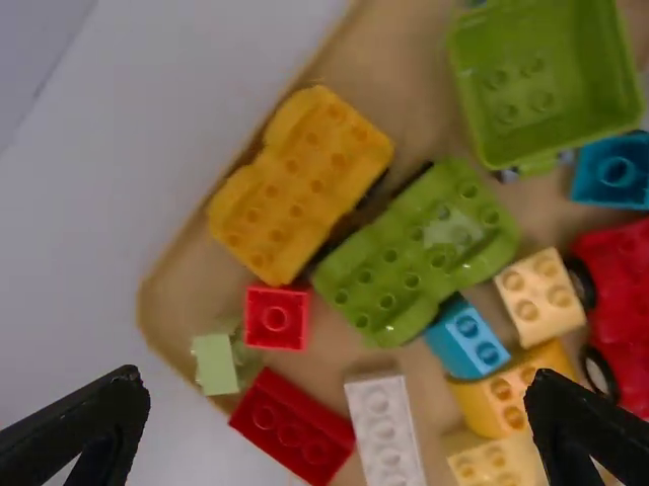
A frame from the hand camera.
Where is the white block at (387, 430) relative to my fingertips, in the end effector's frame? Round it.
In the end effector's own frame, reaching the white block at (387, 430) takes a move of 3 centimetres right, 11 centimetres down and 8 centimetres forward.

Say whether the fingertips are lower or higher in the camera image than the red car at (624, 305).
The fingertips are lower in the camera image.

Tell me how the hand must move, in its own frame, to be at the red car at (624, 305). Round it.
The hand-frame displacement from the fingertips to the red car at (624, 305) is 14 centimetres right, 3 centimetres down and 8 centimetres forward.

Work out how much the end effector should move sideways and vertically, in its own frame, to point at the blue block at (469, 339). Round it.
To line the gripper up with the blue block at (469, 339) in its own frame, it should move 7 centimetres right and 5 centimetres down.

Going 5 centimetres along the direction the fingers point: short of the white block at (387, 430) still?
Yes.

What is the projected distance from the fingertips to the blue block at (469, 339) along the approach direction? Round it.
About 8 centimetres, forward only.

